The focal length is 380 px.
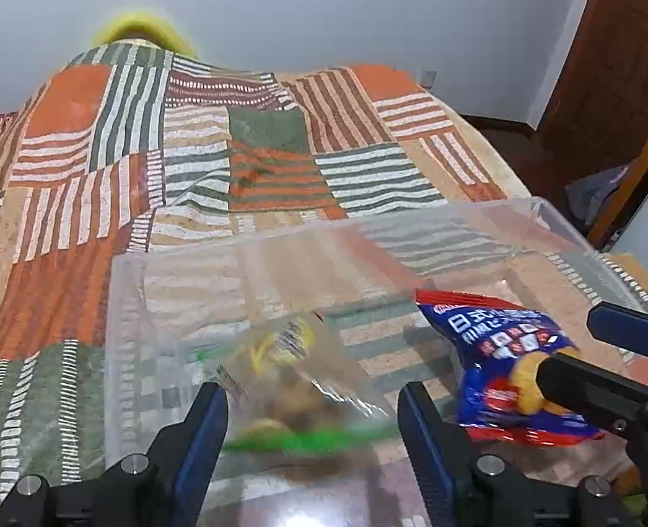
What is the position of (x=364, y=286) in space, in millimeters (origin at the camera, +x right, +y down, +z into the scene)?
(27, 15, 256)

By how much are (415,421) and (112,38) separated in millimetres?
1484

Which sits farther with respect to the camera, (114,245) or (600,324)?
(114,245)

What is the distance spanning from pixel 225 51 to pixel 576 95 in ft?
5.90

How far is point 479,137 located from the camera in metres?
0.53

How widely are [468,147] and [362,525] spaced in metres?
0.50

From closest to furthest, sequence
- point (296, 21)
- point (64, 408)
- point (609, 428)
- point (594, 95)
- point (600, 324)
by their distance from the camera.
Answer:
point (609, 428), point (600, 324), point (64, 408), point (296, 21), point (594, 95)

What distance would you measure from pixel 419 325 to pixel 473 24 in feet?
5.97

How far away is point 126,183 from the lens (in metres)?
0.38

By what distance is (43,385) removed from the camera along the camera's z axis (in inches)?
6.70

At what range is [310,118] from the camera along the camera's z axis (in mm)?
527

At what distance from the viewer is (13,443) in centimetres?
13.9

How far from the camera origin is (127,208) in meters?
0.37

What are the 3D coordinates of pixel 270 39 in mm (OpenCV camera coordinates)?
(-200, -869, 1285)

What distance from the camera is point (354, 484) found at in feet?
0.52

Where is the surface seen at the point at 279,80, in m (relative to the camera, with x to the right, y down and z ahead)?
(-0.080, -0.342, 0.649)

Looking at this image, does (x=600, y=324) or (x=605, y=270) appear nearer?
(x=600, y=324)

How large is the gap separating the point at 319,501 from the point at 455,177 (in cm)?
42.0

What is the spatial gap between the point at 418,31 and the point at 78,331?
1728 millimetres

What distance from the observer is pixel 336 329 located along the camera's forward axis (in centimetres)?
22.3

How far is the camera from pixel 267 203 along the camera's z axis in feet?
1.31

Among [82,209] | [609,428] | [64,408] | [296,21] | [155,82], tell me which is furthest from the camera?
[296,21]

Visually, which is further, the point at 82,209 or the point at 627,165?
the point at 627,165
